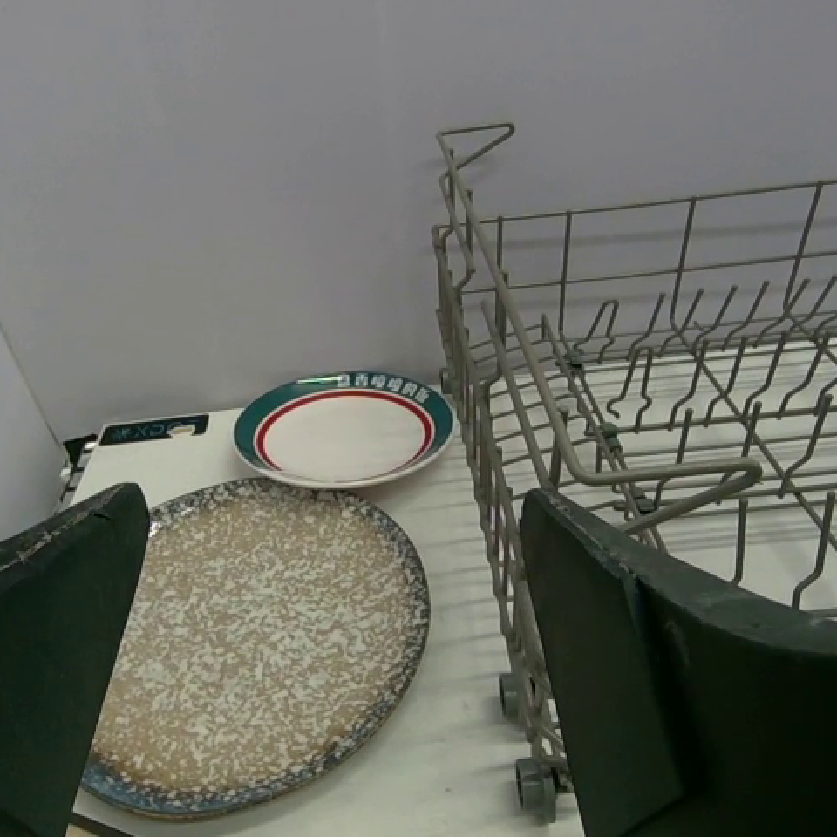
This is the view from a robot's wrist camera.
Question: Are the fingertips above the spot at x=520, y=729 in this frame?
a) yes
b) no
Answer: a

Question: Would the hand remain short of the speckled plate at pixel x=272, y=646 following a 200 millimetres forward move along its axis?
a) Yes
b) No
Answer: b

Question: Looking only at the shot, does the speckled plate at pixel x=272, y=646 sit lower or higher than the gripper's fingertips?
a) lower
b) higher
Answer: a

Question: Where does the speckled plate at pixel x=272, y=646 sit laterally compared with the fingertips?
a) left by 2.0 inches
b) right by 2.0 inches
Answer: a

